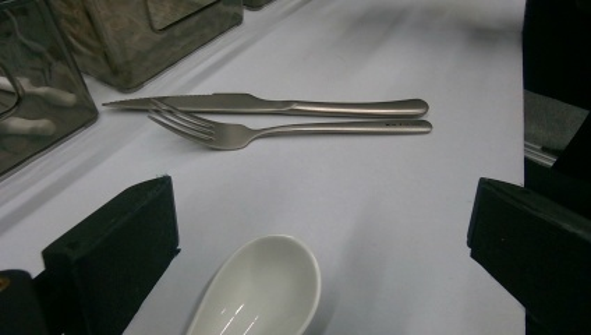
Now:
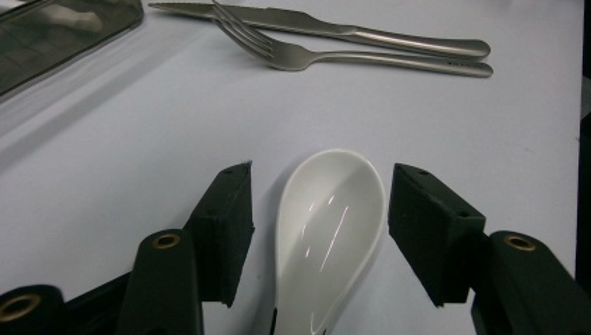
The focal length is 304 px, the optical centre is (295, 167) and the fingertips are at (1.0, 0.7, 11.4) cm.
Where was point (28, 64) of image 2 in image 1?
out of view
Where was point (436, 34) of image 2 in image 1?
[375, 97]
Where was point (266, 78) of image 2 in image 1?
[206, 160]
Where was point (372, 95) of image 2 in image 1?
[311, 165]
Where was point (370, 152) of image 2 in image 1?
[305, 223]
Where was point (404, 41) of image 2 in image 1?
[343, 109]
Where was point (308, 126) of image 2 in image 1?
[244, 203]
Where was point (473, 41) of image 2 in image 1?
[410, 100]
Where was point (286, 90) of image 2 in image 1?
[224, 169]
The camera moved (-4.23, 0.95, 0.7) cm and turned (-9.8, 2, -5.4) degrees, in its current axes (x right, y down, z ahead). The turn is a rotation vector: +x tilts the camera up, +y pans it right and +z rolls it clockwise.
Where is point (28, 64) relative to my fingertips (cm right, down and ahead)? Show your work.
In image 1: out of view, so can't triangulate
Depth by eye: about 13.8 cm
Right of the camera: about -12.3 cm
Down from the camera: about -4.7 cm
From the fingertips = (right, down, depth) - fingertips = (-12.3, -4.7, 13.8) - (1.0, 0.7, 11.4) = (-13.3, -5.4, 2.4) cm
Between the fingers? no
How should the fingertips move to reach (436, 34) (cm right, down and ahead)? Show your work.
In image 1: (375, 97)
Lens distortion: small
With the camera's turn undone = (375, 97) rotated by (9.8, -2, 5.4) degrees = (377, 48)
Shift in x = 377 - 436 = -59 px
Pixels from centre = 377 - 295 = 82 px
Depth = (focal length * move right - pixels from centre * move ahead) / shift = (304 * (-4.23) - 82 * 0.7) / (-59) = (-1285.92 - 57.4) / (-59) = -1343.32 / (-59) = 22.8 cm
Right of the camera: about 10.8 cm
Down from the camera: about -10.2 cm
From the fingertips = (right, down, depth) - fingertips = (10.8, -10.2, 22.8) - (1.0, 0.7, 11.4) = (9.8, -10.9, 11.4) cm
Between the fingers? no
